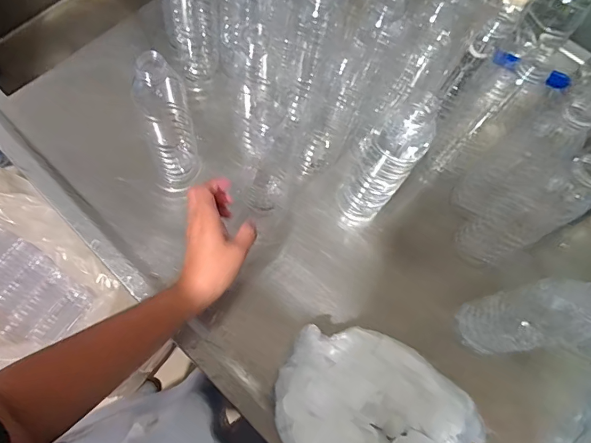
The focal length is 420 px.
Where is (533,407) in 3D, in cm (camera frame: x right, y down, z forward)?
(26.9, 21.4, 51.7)

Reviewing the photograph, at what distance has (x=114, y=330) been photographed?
1.274 feet

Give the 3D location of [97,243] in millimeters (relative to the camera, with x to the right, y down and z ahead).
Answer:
(-260, 29, 519)

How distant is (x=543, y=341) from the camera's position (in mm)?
409

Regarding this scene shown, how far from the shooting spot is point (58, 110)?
0.591m

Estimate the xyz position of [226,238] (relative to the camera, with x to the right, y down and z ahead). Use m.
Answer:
(-0.074, 0.018, 0.432)

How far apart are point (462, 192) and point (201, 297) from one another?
0.389m

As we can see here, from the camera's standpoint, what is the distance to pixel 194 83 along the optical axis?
0.639m

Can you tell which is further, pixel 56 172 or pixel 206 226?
pixel 56 172

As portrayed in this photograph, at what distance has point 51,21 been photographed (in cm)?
106.6

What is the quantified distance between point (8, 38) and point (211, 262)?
1.049 meters

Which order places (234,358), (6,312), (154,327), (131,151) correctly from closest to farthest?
(154,327) < (234,358) < (131,151) < (6,312)

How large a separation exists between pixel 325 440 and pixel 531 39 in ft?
1.712

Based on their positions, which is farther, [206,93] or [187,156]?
[206,93]

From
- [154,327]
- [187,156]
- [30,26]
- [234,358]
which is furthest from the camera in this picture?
[30,26]

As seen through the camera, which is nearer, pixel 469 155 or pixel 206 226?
pixel 206 226

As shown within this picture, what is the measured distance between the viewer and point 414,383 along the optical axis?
0.465 m

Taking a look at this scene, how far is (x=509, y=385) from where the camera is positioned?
528mm

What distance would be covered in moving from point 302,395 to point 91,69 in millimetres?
553

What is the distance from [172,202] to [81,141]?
7.01 inches

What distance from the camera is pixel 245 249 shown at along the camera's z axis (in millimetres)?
439

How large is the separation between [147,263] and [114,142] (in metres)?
0.232

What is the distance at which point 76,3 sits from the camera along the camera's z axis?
1094 mm
